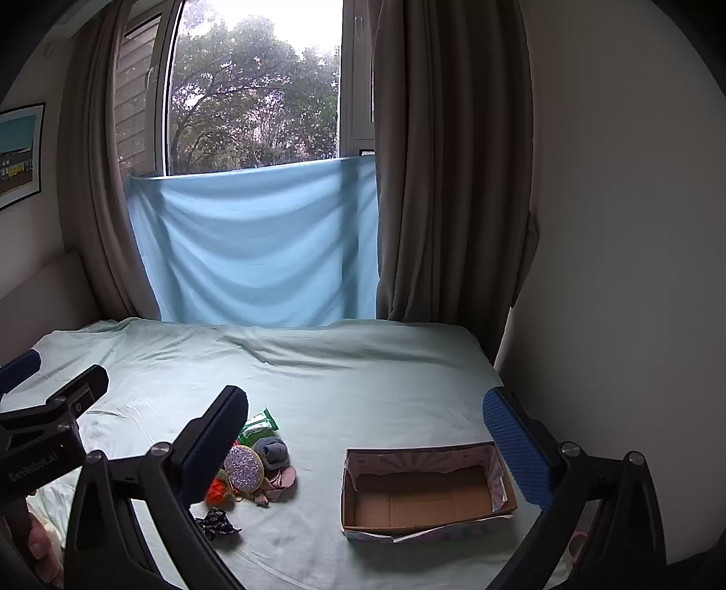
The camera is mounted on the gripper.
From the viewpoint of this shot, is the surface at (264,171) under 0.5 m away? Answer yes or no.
No
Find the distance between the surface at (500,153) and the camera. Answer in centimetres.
Approximately 76.1 cm
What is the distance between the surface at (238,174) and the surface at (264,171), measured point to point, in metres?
Approximately 0.119 m
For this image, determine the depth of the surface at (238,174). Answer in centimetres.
Approximately 97.1 cm
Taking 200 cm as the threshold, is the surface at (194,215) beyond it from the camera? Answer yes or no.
No
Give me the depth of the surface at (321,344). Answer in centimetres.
Approximately 90.1 cm
